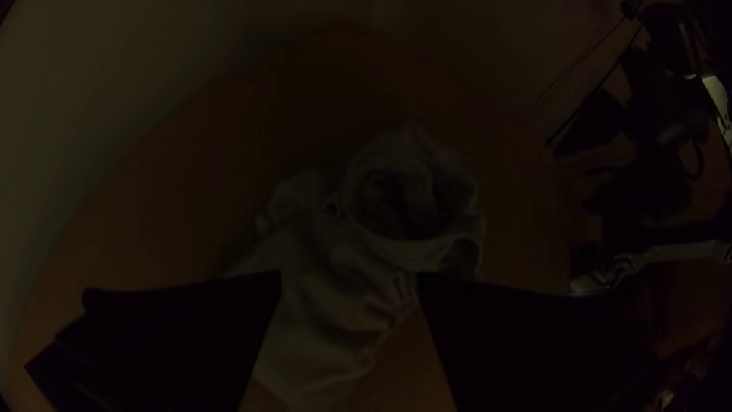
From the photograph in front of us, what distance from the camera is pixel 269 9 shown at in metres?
0.397

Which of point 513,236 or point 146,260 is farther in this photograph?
point 513,236

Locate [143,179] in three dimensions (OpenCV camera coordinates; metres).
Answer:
(-0.290, -0.042, 0.287)

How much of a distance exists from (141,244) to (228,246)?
0.121 meters

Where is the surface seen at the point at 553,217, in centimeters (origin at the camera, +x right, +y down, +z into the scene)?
(38.3, 1.5, 38.5)

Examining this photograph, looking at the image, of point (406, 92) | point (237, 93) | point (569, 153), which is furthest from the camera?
point (406, 92)

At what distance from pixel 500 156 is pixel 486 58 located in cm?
34.0

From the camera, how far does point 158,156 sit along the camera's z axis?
1.013 feet

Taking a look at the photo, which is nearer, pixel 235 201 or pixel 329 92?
pixel 235 201

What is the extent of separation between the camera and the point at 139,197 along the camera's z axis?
0.273 metres

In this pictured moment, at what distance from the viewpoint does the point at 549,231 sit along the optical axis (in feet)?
1.205

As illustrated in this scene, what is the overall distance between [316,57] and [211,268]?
449 mm

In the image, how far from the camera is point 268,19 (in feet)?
1.368

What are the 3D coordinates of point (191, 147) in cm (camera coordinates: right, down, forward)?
(-22.7, -8.9, 32.5)

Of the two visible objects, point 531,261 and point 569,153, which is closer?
point 569,153

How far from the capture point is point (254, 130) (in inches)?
14.01

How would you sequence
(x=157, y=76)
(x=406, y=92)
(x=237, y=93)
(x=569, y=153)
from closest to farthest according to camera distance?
(x=569, y=153), (x=157, y=76), (x=237, y=93), (x=406, y=92)

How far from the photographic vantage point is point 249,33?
0.402 m

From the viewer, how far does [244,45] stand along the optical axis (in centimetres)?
41.5

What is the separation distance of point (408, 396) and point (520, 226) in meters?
0.304

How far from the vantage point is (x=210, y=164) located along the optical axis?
31.7 cm

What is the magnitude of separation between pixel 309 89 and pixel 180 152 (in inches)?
9.40

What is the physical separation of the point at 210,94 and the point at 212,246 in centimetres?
28.3
